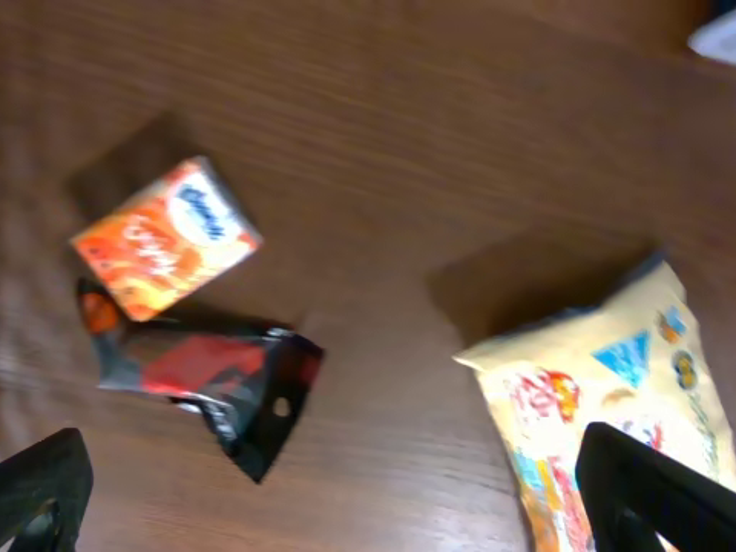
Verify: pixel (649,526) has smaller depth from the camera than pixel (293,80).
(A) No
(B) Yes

(B) Yes

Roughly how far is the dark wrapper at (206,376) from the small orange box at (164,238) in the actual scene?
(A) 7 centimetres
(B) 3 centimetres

(A) 7 centimetres

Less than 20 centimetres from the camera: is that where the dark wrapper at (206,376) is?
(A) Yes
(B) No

(B) No

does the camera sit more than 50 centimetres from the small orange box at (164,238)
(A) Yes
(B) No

(B) No

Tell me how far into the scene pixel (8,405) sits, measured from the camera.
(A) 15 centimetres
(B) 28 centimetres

(B) 28 centimetres

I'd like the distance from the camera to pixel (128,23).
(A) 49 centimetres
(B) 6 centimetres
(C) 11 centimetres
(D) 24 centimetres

(D) 24 centimetres

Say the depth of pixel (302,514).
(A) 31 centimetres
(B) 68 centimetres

(A) 31 centimetres

